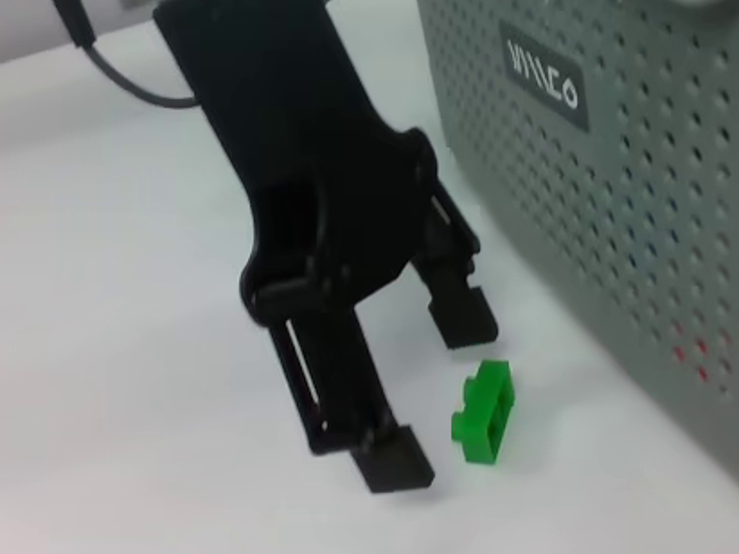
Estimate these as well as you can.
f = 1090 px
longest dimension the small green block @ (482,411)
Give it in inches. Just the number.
1.3
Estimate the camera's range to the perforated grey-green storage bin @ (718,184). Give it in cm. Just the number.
26.0
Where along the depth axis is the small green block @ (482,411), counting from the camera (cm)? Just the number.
33.8
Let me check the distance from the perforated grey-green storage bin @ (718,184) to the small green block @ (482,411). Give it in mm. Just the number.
118
